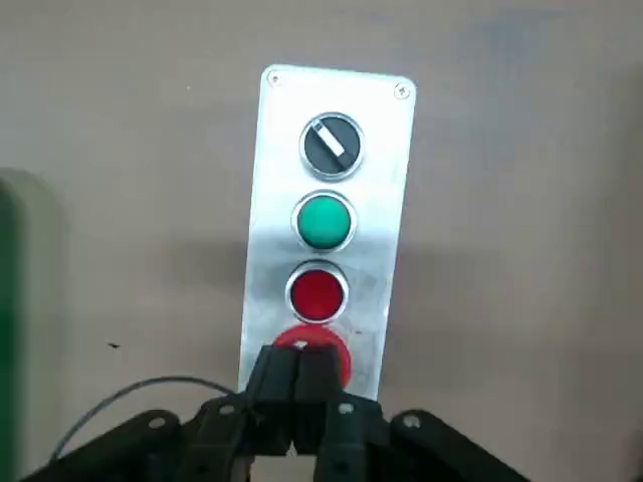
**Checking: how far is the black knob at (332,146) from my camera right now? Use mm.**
It's 160 mm away.

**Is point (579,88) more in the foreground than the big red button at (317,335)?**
nope

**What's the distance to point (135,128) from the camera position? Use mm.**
I'd estimate 245 mm.

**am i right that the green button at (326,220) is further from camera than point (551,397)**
nope

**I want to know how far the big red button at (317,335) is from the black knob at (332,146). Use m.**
0.083 m

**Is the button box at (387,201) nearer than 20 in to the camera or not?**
yep

